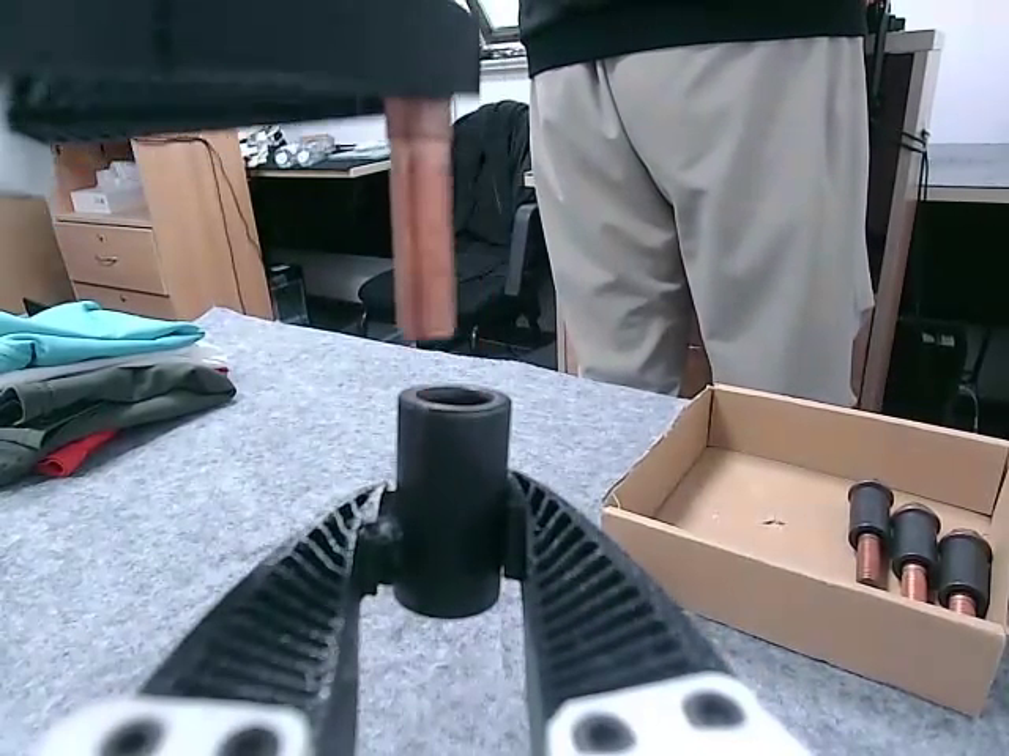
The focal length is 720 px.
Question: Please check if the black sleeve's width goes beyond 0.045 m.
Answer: no

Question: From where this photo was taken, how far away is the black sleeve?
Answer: 0.116 m

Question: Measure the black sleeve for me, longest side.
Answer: 0.039 m

